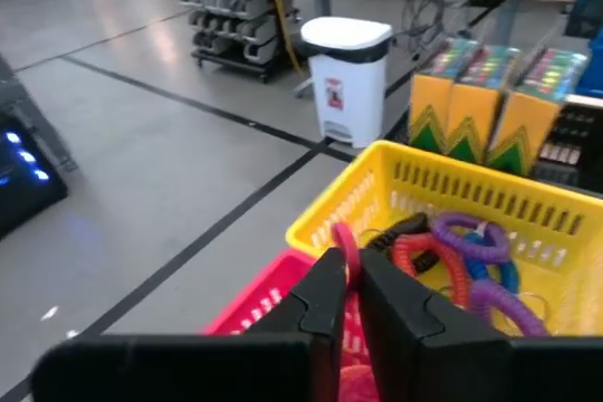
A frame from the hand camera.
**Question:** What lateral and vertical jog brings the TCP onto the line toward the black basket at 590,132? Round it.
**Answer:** 20 cm right and 1 cm up

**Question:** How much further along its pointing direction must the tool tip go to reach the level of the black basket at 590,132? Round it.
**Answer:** about 19 cm

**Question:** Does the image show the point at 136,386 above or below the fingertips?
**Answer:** below

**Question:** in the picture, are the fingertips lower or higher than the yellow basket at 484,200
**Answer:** lower

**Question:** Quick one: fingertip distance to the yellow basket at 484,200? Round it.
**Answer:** about 16 cm

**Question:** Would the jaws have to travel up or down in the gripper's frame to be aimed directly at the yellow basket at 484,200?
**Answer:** down

